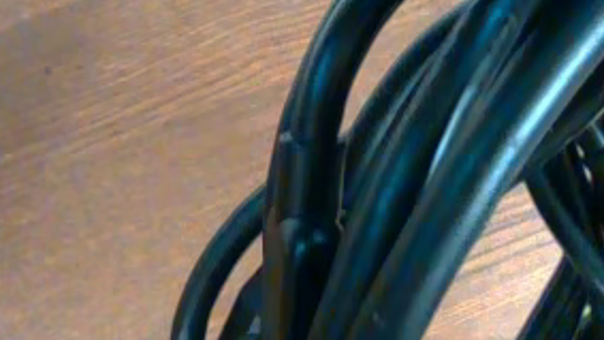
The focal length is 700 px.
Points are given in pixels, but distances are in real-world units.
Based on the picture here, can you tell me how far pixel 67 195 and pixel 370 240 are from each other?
0.416 metres

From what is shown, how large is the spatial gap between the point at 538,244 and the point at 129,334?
0.268 metres

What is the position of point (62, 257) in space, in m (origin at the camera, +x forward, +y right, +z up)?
(0.455, -0.154, -0.056)

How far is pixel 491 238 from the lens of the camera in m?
0.449

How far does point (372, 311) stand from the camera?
0.235ft

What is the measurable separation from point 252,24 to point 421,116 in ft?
1.338

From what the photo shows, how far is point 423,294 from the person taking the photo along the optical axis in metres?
0.070

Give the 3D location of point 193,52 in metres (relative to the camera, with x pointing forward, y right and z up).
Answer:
(0.468, -0.073, 0.080)

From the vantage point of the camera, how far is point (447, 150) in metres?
0.072

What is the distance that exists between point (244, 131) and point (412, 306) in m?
0.396

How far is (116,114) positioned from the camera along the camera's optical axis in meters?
0.465

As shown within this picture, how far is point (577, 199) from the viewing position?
12.4 centimetres

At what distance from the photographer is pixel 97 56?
0.470m

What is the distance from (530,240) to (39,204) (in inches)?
12.62

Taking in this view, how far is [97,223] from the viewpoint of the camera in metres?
0.457

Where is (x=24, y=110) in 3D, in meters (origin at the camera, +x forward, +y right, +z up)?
(0.467, -0.186, 0.041)

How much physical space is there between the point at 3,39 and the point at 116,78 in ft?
0.275

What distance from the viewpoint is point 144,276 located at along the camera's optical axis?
1.483ft
